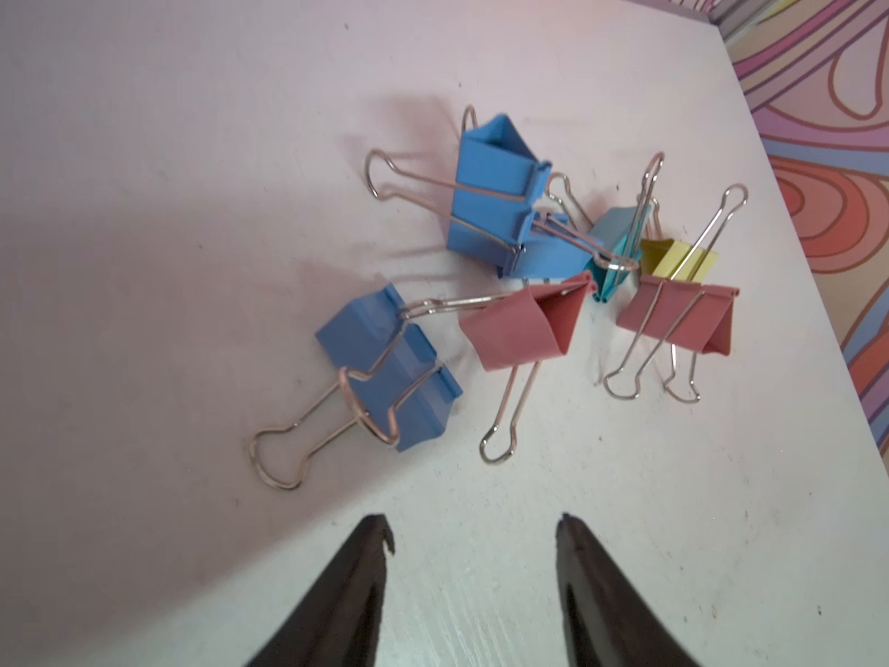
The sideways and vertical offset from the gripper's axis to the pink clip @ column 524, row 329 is 1.9 cm to the right and 3.0 cm up.
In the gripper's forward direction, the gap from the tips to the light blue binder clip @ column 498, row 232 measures 9.1 cm.
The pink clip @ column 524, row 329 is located 6.3 cm from the end effector's fingertips.
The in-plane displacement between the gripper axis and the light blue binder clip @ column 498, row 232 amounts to 1.2 cm to the right and 5.2 cm up.
